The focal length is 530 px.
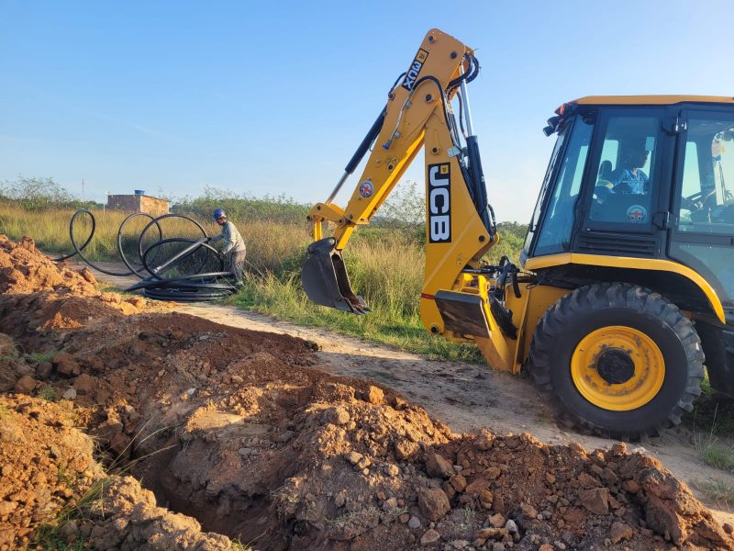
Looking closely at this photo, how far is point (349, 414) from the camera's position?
134 inches

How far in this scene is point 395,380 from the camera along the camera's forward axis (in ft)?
18.7

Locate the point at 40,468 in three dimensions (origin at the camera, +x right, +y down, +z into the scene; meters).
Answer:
(-1.84, 1.09, 3.01)

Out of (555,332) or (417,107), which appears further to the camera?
(417,107)

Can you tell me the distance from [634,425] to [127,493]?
366cm

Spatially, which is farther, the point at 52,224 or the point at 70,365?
the point at 52,224

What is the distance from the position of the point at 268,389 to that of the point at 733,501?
3.31 meters

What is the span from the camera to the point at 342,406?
3.55 m

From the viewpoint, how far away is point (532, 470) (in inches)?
111

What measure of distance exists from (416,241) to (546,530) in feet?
35.4

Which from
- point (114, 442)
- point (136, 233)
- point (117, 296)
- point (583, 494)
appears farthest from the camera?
point (136, 233)

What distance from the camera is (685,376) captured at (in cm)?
408

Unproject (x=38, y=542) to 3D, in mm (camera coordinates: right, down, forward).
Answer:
(-1650, 1341, 2684)

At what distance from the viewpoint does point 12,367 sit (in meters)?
4.36

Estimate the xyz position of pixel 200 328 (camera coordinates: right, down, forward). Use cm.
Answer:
(-184, 58, 588)

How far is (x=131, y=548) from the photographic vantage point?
2.59 metres

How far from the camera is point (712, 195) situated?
436 cm

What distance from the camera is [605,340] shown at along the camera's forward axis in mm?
4352

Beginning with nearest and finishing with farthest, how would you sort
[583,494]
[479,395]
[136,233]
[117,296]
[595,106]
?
1. [583,494]
2. [595,106]
3. [479,395]
4. [117,296]
5. [136,233]

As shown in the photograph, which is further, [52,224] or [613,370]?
[52,224]

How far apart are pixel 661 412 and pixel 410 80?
12.3 ft

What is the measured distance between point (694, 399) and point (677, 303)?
2.74 ft

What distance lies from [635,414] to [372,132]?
359cm
